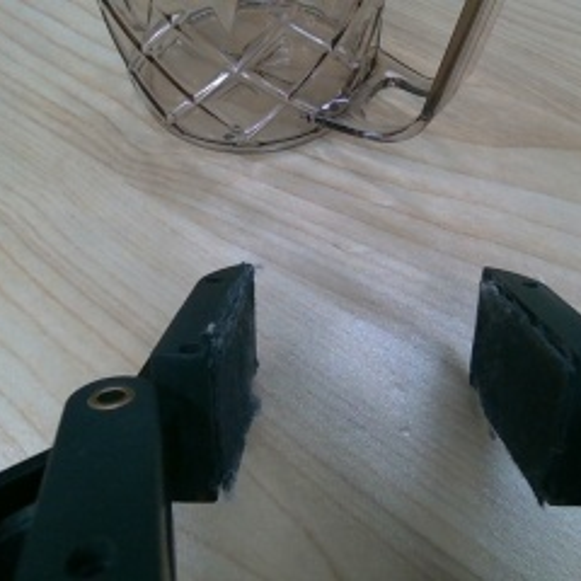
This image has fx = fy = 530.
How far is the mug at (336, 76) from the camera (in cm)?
12.8
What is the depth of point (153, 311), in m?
0.119
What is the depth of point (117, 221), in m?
0.131
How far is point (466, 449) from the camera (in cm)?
10.4
